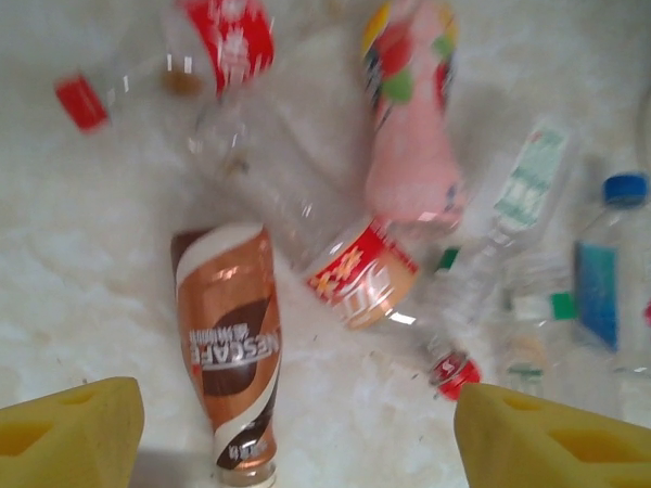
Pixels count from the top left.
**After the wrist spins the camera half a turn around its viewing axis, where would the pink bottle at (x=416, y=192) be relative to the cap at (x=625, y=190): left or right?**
right

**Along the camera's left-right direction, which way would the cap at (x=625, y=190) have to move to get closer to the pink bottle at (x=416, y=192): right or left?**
left

